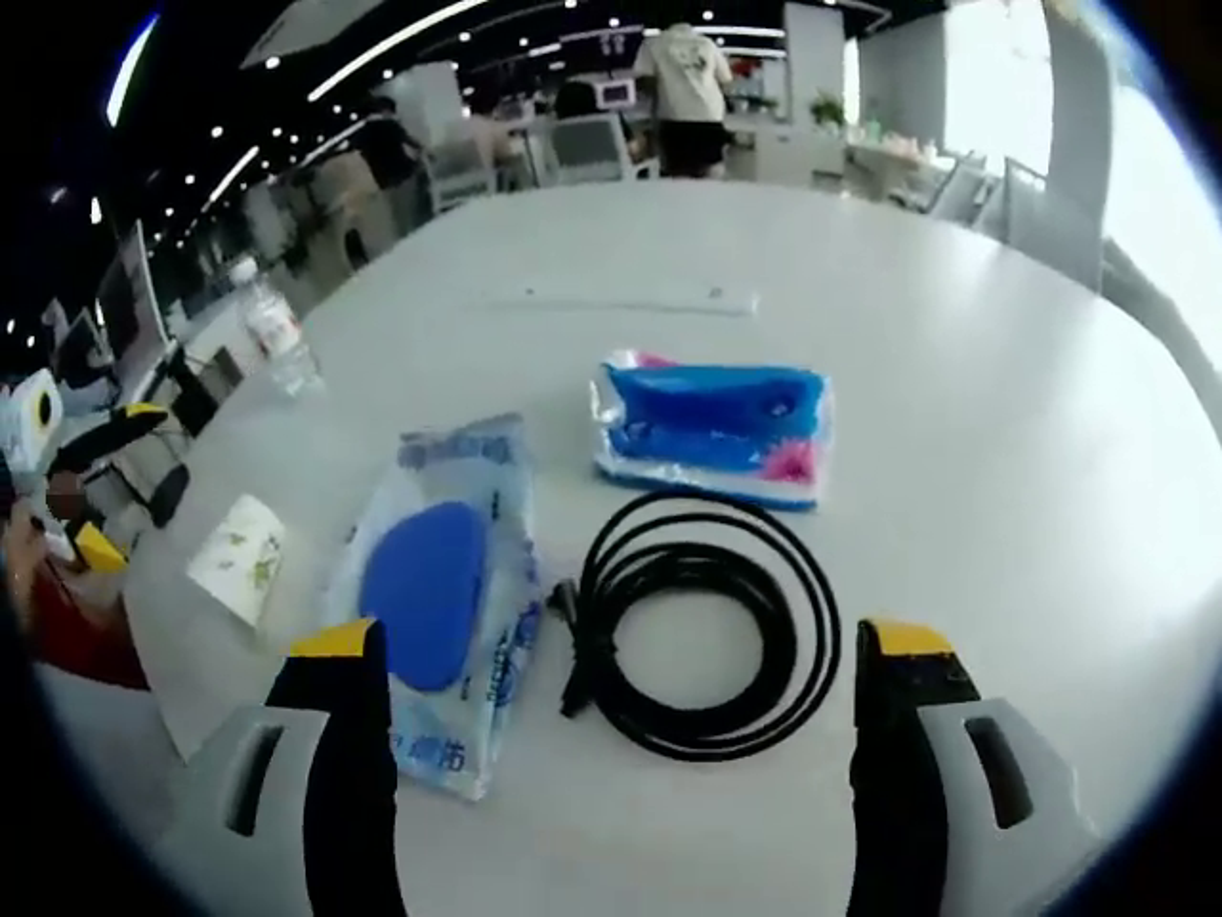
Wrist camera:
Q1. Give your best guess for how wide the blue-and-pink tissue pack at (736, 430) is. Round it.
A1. 3 in

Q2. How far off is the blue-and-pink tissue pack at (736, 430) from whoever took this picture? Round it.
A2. 9 in

